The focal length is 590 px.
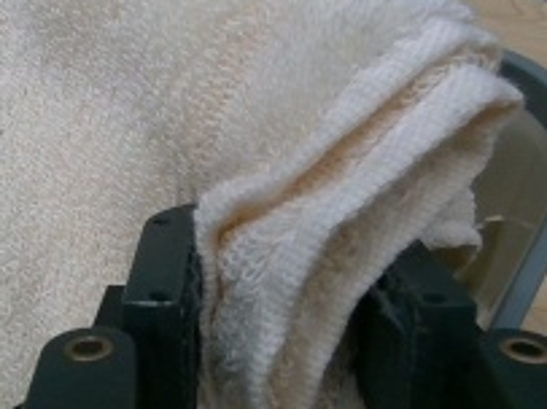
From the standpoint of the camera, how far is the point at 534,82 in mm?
163

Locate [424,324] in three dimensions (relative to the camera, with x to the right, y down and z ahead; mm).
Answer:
(18, 15, 74)

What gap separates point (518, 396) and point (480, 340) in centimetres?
1.1

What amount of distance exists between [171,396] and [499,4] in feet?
1.077

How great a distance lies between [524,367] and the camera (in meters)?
0.069

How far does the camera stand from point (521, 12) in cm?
33.3

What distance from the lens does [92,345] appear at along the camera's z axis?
0.068m

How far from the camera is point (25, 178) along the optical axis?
0.122 meters

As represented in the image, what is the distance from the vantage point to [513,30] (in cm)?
32.3

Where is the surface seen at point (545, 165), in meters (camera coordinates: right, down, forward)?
(0.071, -0.010, 0.162)

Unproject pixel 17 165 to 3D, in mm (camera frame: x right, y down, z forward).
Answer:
(-56, -9, 124)

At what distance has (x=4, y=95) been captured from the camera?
128 millimetres

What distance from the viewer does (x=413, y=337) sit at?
75mm

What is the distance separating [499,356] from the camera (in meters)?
0.070
